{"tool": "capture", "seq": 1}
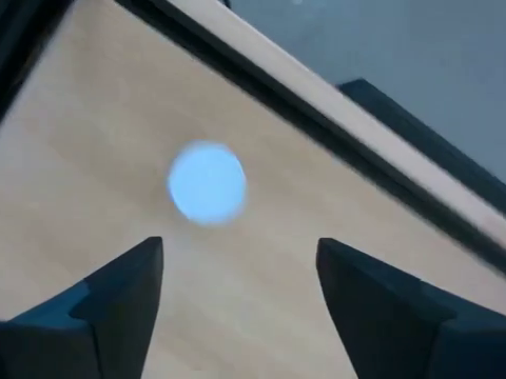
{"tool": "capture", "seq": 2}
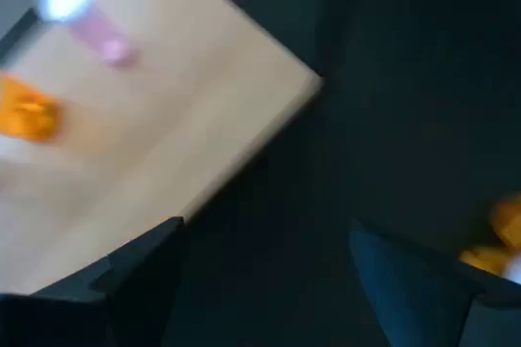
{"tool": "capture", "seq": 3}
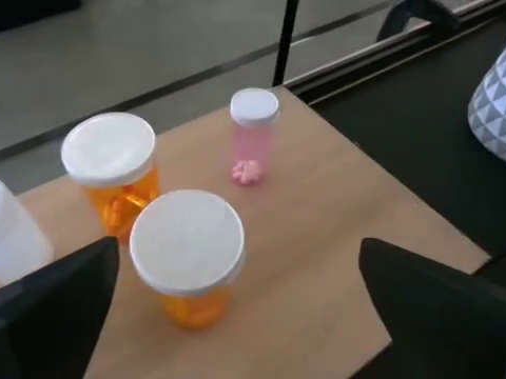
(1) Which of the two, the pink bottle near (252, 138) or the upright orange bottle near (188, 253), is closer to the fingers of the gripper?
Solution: upright orange bottle
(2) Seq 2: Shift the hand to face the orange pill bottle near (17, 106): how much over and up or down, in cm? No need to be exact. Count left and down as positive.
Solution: (+16, -3)
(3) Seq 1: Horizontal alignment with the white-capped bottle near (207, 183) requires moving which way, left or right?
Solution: left
